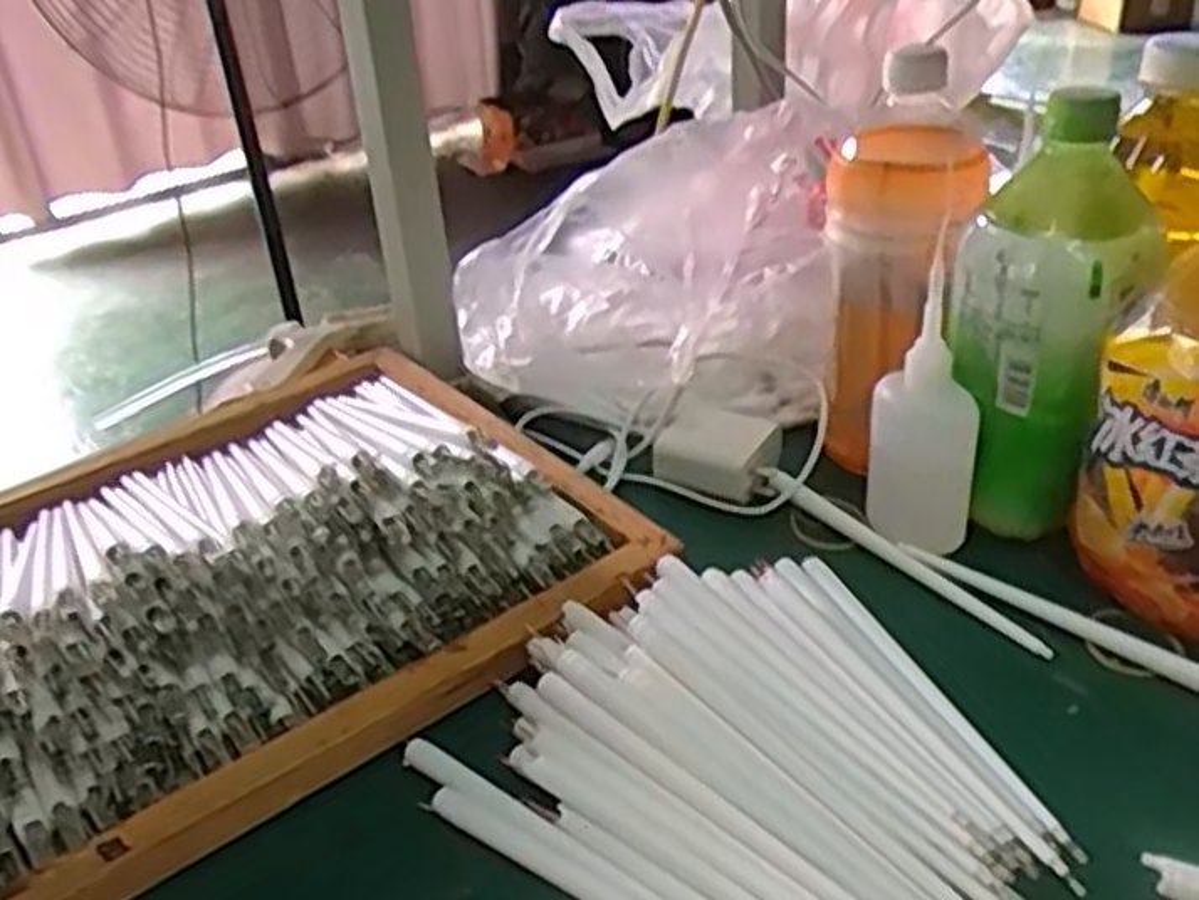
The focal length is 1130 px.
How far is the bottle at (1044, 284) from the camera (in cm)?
53.1
